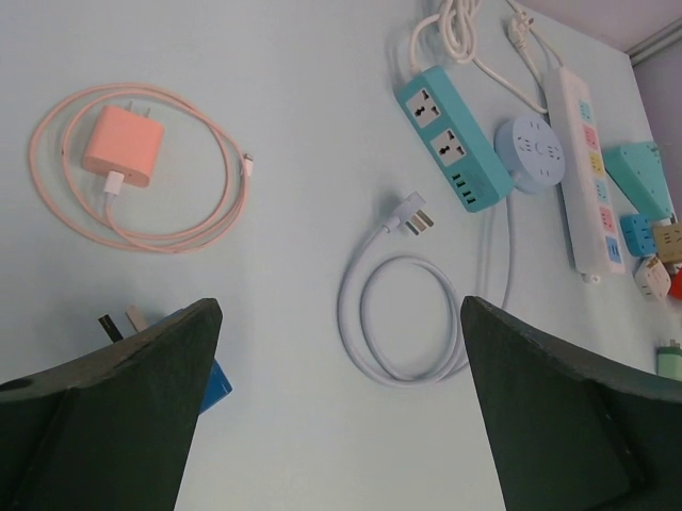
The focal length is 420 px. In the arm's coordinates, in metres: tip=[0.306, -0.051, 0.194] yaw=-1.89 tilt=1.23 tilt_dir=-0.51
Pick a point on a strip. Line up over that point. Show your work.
Strip: pixel (453, 152)
Spot straight below the gripper: (223, 349)
Offset right in the picture ~ 0.219 m
Offset up in the picture ~ 0.213 m
Picture right, in the arm's axes = (cos(yaw), sin(yaw)) = (cos(-1.89), sin(-1.89)) = (-0.314, -0.949)
Picture up, in the arm's axes = (-sin(yaw), cos(yaw)) = (0.949, -0.314)
Move = offset right * picture right + offset up * picture up = 0.219 * (-0.314, -0.949) + 0.213 * (0.949, -0.314) = (0.133, -0.275) m
New position = tip + move = (0.306, -0.051) + (0.133, -0.275) = (0.439, -0.326) m
Distance to move = sqrt(0.133**2 + (-0.275)**2) = 0.305 m
Lined up before the move (within 0.02 m)? 0.305 >= 0.02, so no
